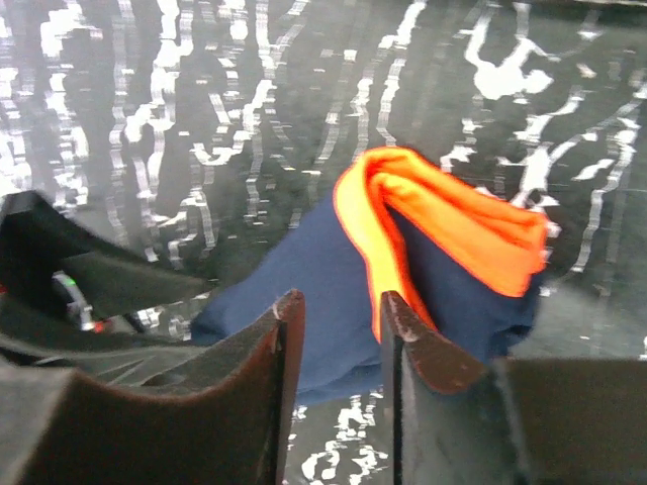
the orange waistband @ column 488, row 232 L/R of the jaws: right
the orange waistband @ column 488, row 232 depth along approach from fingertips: 22 millimetres
